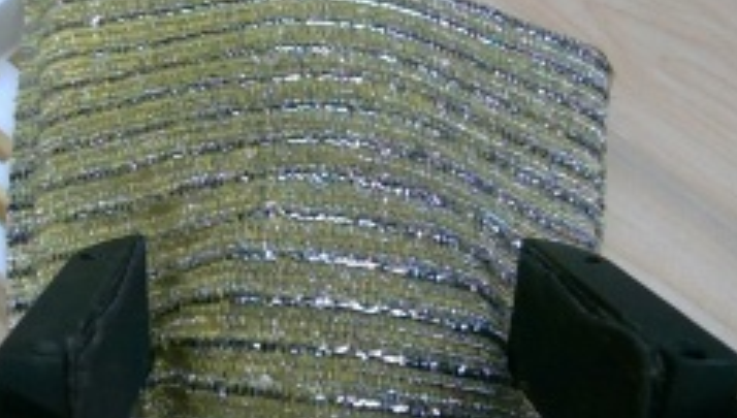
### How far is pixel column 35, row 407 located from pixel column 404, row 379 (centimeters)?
5.5 cm

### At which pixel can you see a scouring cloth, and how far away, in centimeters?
column 298, row 218, 10.6 cm

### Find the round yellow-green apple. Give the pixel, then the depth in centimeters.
I don't see any round yellow-green apple in this image.

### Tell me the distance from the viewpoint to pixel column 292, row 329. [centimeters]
10.0 cm

